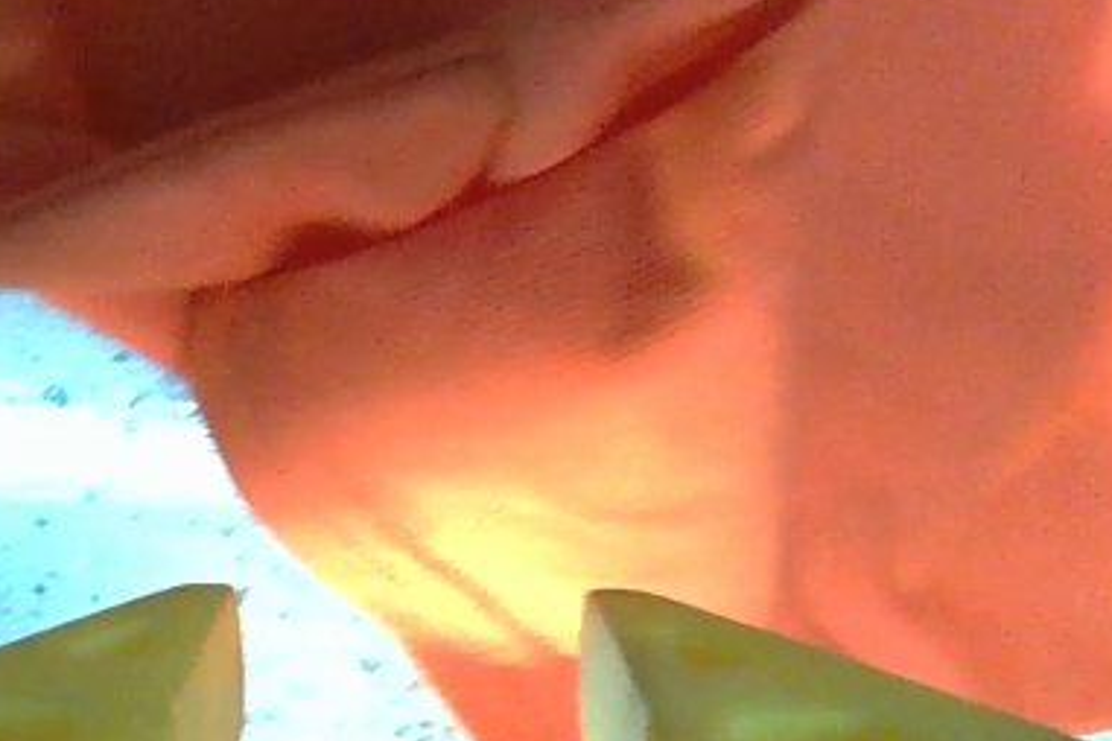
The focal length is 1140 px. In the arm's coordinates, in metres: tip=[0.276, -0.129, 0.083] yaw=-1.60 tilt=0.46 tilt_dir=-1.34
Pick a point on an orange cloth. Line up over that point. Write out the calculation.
Orange cloth: at (658, 30)
Spot straight below the gripper: (204, 348)
Gap right in the picture ≈ 0.045 m
Gap up in the picture ≈ 0.041 m
Picture right, in the arm's axes = (cos(yaw), sin(yaw)) = (cos(-1.60), sin(-1.60)) = (-0.029, -1.000)
Picture up, in the arm's axes = (-sin(yaw), cos(yaw)) = (1.000, -0.029)
Move = gap right × picture right + gap up × picture up = 0.045 × (-0.029, -1.000) + 0.041 × (1.000, -0.029) = (0.040, -0.046) m
New position = tip + move = (0.276, -0.129) + (0.040, -0.046) = (0.316, -0.175) m
Length of the move = √(0.040² + (-0.046)²) = 0.061 m
Already lined up (within 0.02 m)? 0.061 ≥ 0.02, so no
